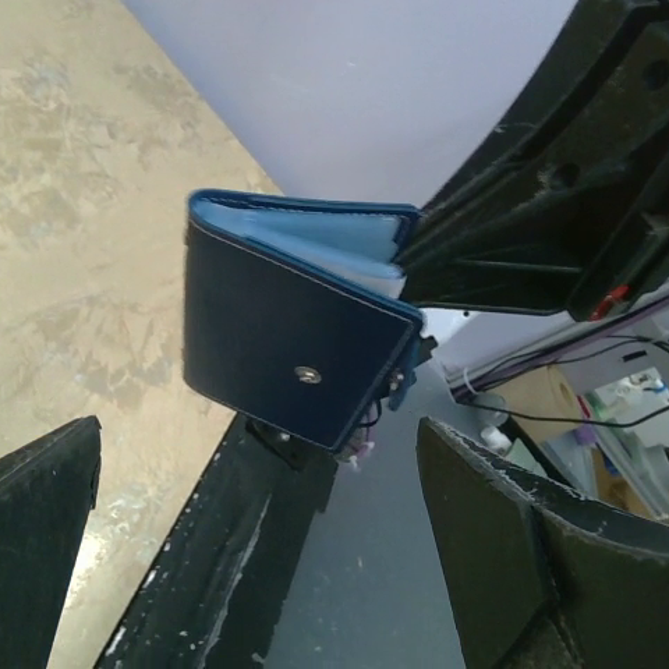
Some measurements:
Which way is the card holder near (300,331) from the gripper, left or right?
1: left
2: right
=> 2
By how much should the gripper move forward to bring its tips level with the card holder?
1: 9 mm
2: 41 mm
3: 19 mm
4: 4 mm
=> 2
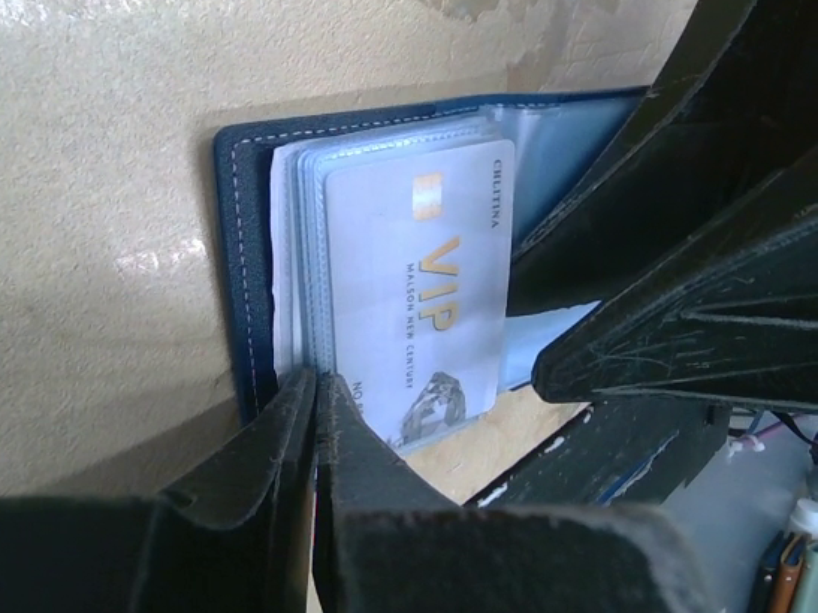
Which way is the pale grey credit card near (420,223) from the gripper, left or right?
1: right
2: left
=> 1
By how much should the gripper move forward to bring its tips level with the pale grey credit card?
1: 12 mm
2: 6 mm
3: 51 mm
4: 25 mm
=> 4
